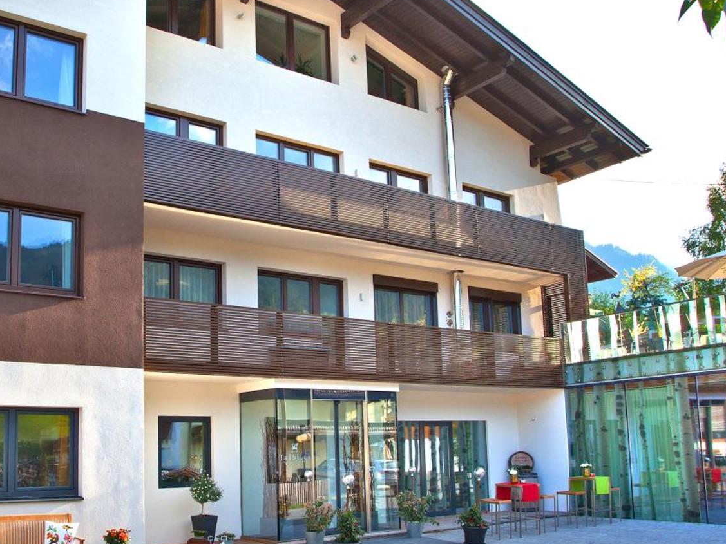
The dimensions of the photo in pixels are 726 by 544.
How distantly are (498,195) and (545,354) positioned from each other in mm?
3947

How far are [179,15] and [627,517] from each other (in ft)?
44.9

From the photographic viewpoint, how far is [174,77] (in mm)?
17062

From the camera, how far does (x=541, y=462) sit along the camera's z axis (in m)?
22.9

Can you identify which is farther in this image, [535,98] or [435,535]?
[535,98]

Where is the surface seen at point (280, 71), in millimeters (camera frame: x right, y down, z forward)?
(-1625, -3950, 18863)

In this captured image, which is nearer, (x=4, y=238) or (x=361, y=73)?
(x=4, y=238)

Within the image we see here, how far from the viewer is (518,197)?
23748mm

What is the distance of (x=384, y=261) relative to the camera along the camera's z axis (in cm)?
2060

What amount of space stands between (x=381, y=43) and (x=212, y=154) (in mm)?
6994

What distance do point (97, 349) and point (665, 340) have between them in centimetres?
1238

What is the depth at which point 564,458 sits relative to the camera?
22337mm

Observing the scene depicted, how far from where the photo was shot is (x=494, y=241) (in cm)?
2133

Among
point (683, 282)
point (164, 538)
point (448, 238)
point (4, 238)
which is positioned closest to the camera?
point (4, 238)

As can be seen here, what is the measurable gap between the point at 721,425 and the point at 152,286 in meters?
12.0

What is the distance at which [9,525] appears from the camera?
482 inches

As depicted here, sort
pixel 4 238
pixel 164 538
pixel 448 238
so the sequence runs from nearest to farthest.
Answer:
1. pixel 4 238
2. pixel 164 538
3. pixel 448 238

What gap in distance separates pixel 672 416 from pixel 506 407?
13.2ft

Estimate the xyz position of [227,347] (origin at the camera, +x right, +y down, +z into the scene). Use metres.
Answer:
(-2.22, 1.24, 15.88)

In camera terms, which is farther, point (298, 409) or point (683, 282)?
point (683, 282)

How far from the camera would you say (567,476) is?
2230cm

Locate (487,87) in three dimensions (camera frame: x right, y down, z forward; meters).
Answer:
(2.92, -4.35, 22.84)

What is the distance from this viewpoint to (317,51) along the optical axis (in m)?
20.2
